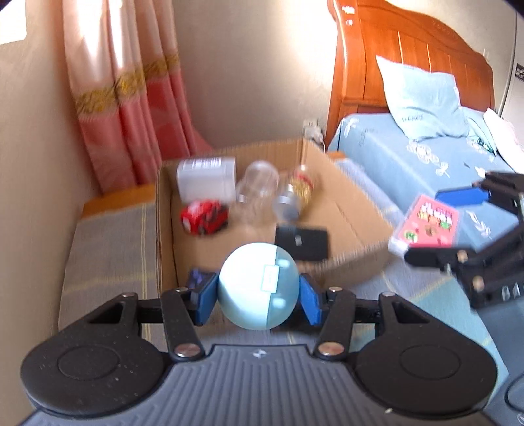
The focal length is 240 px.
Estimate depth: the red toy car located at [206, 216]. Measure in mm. Depth: 304mm.
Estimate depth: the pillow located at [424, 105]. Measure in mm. Depth: 872mm.
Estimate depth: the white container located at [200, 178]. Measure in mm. Depth: 327mm.
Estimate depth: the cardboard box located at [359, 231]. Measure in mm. Depth: 311mm.
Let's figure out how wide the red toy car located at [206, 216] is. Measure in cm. 6.3cm, roughly.
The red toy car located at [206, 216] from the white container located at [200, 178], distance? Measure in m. That's roughly 0.060m.
